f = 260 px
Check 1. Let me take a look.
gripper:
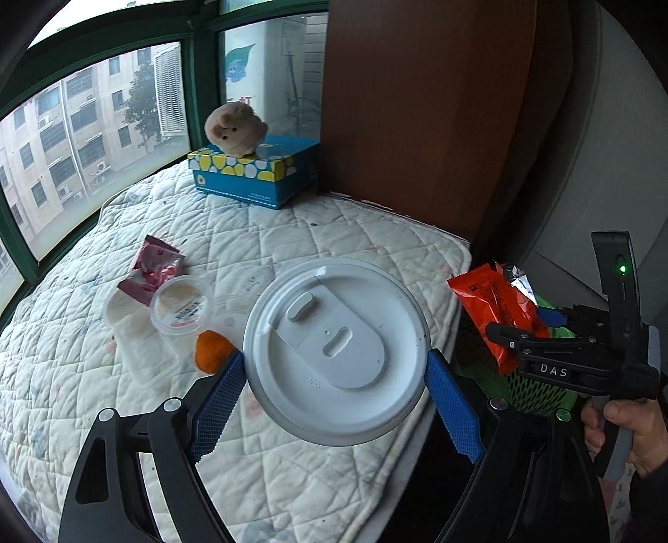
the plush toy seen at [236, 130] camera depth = 310 mm.
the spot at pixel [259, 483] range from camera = 160 mm.
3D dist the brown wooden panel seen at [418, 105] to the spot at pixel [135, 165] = 682 mm.
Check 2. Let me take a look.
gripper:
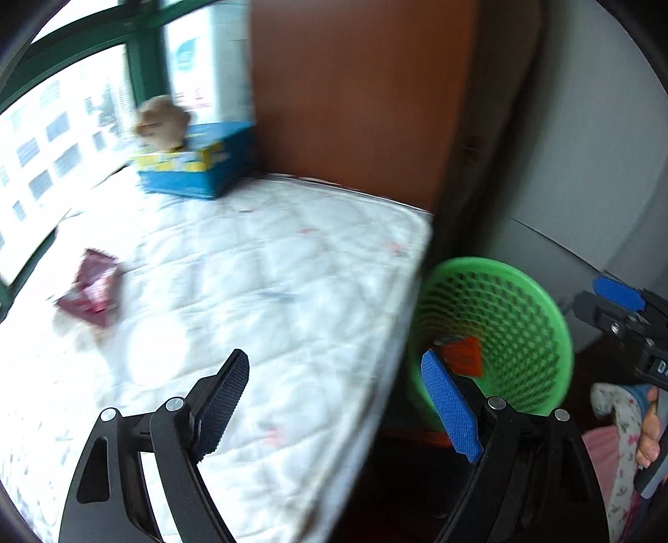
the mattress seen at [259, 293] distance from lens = 252 mm.
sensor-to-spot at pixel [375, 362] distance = 212 mm.
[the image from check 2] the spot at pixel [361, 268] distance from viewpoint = 272 mm.
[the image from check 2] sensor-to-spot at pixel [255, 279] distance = 263 mm.
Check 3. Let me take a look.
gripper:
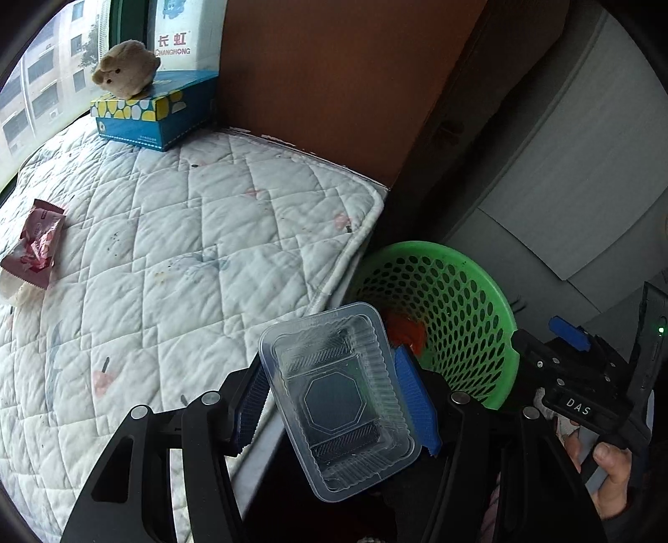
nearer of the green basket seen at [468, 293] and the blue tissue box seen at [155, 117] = The blue tissue box.
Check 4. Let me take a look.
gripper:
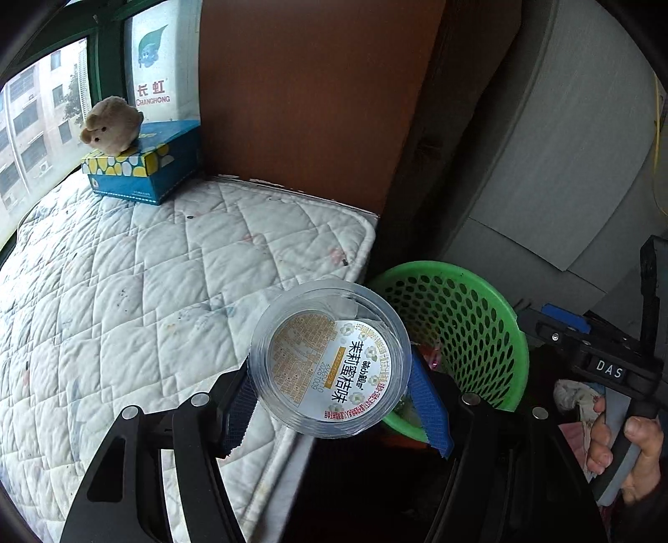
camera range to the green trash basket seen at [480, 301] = 375 mm.
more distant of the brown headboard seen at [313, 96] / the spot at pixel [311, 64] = The brown headboard seen at [313, 96].
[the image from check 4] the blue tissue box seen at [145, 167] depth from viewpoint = 249 mm.
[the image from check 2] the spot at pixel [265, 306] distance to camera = 242 mm.
